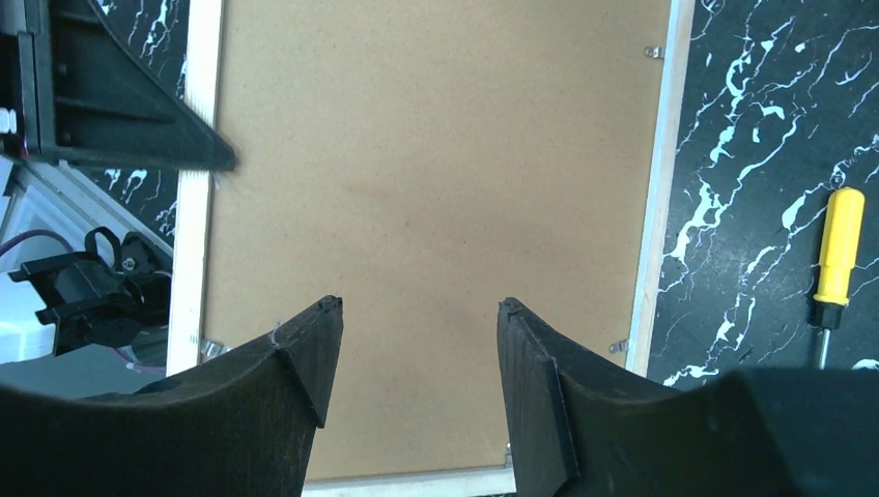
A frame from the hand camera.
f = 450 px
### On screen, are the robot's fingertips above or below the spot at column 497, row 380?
Above.

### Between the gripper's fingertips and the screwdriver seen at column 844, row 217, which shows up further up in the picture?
The screwdriver seen at column 844, row 217.

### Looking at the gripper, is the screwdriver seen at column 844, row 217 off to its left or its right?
Right.

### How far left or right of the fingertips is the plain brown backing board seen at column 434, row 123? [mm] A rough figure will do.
7 millimeters right.

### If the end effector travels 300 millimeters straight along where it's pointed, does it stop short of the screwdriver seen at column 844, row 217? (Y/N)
N.

